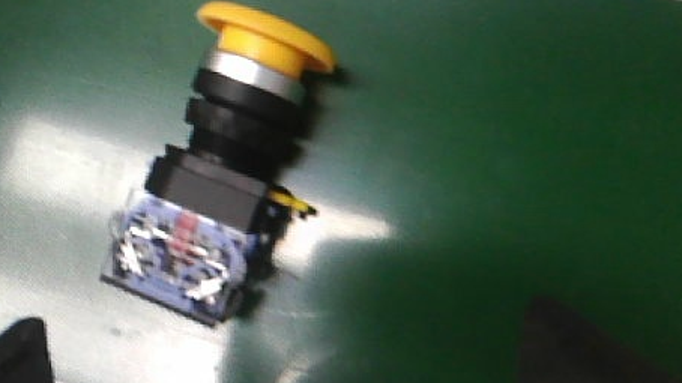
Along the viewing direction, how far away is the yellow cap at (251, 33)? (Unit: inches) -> 7.0 inches.
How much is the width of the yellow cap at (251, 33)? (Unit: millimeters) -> 11 millimeters, roughly.
